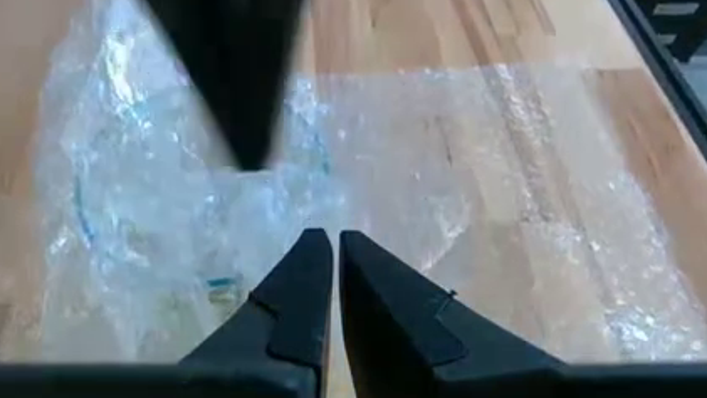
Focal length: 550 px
What depth would a depth sensor at the camera report for point x=435, y=36? No need to be exact.
Approx. 0.40 meters.
What depth would a depth sensor at the camera report for point x=115, y=220? No need to be exact.
Approx. 0.29 meters.
What depth would a depth sensor at the camera report for point x=457, y=387? No need to be exact.
Approx. 0.05 meters.
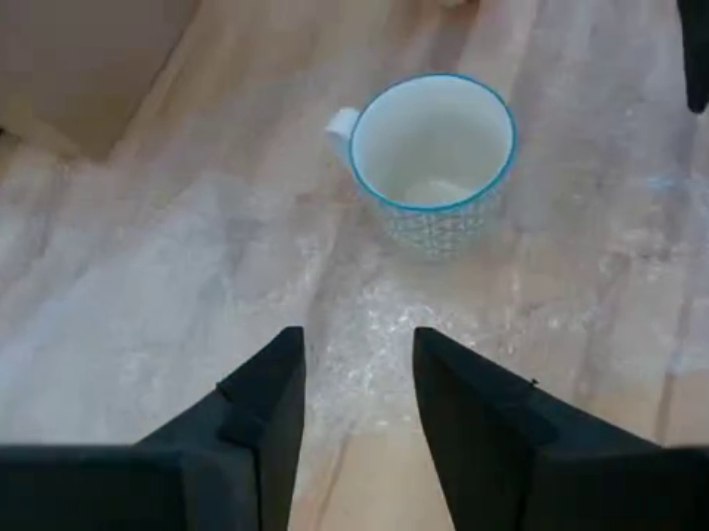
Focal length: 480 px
What depth would a depth sensor at the camera report for point x=640, y=390? No need to be exact.
Approx. 0.30 meters.
What depth would a depth sensor at the camera report for point x=61, y=167? No need to be exact.
Approx. 0.45 meters.
What depth would a depth sensor at the camera report for point x=634, y=160? No need to be exact.
Approx. 0.34 meters.
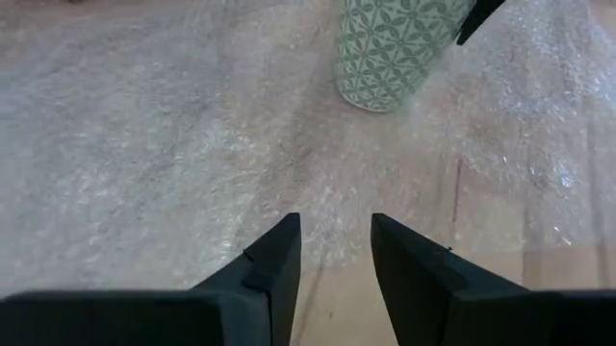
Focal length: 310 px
What depth would a depth sensor at the camera report for point x=429, y=187? No need to be exact.
Approx. 0.22 meters.
What depth would a depth sensor at the camera report for point x=526, y=266? No need to be exact.
Approx. 0.20 meters.
What depth would a depth sensor at the camera report for point x=387, y=286? No need to be exact.
Approx. 0.09 meters.
